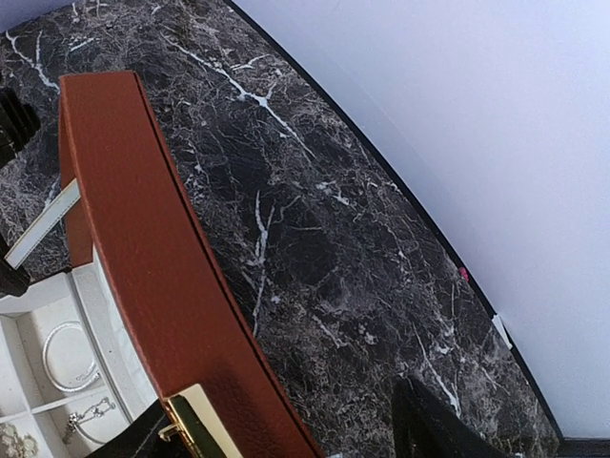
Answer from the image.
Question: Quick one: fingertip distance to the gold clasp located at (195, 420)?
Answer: 4.3 centimetres

